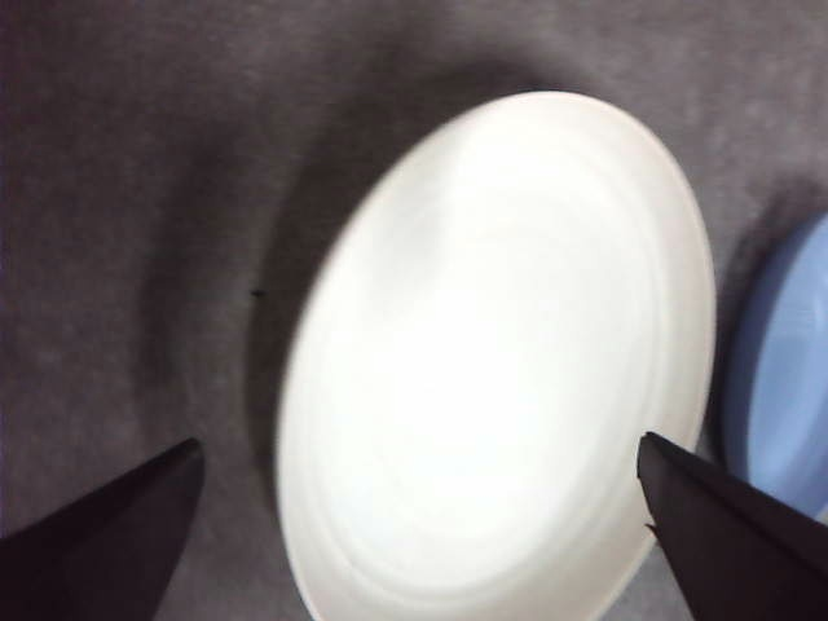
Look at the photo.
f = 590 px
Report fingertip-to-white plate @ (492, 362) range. Around 101 mm
